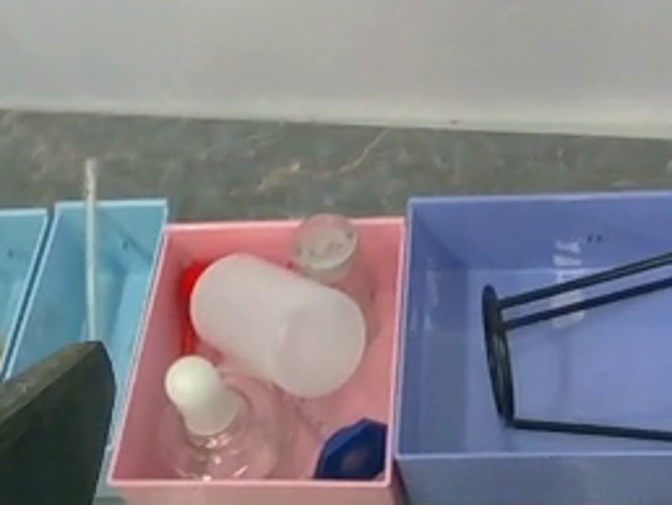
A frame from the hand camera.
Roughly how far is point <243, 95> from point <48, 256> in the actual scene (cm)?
Approx. 21.5 cm.

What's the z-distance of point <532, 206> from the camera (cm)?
Approx. 60.5 cm.

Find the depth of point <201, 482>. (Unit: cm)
Approx. 53.4 cm.

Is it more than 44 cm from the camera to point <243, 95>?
Yes.

